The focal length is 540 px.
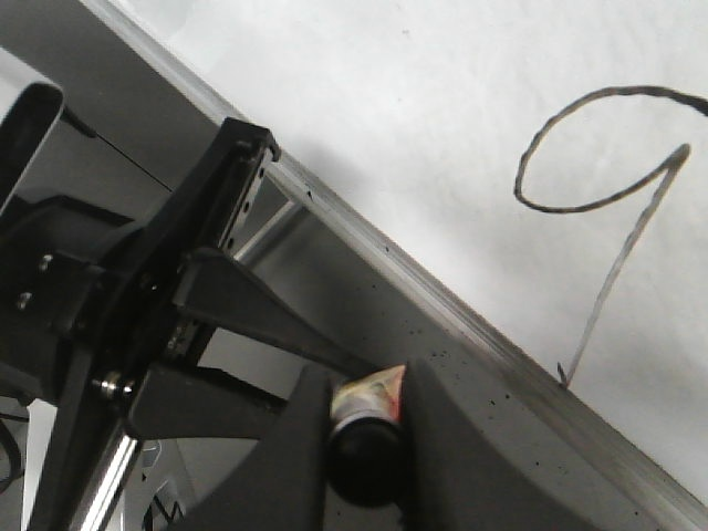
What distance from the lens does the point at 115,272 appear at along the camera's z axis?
0.164 metres

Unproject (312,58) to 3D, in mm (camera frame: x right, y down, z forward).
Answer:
(-23, -100, 278)

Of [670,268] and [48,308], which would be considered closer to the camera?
[48,308]

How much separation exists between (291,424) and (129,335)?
0.104 m

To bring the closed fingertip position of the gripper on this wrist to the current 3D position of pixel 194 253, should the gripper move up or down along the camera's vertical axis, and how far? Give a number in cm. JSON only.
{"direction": "up", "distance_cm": 3.2}

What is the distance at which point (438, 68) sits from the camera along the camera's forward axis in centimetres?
22.2

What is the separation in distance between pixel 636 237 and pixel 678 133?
0.037 m

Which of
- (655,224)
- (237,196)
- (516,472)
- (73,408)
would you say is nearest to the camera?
(516,472)

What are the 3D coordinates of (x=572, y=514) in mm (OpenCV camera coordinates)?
(24, 29, 61)

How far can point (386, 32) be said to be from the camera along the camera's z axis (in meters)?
0.236

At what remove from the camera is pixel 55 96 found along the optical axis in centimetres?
13.9

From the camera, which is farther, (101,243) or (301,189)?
(301,189)

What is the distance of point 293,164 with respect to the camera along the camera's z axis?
0.320 m

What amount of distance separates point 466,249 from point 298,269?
1.080m

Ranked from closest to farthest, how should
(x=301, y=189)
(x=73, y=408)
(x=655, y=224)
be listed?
(x=73, y=408), (x=655, y=224), (x=301, y=189)

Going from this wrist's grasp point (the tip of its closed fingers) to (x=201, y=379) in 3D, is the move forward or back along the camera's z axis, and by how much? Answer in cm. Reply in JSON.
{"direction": "forward", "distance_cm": 4.3}

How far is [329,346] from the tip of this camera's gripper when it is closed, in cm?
5.0

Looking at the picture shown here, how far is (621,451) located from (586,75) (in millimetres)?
142

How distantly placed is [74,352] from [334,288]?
1.097 meters

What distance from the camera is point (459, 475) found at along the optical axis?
2.78 inches

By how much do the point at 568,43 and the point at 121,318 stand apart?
0.169m

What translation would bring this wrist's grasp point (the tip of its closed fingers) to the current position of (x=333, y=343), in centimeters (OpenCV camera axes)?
(-0.8, -0.4, 4.9)

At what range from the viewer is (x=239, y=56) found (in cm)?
32.8

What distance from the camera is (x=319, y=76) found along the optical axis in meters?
0.278

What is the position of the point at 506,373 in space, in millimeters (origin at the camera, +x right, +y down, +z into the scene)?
(65, 53, 240)

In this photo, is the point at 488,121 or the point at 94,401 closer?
the point at 94,401

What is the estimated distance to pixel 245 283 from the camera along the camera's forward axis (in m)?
0.170
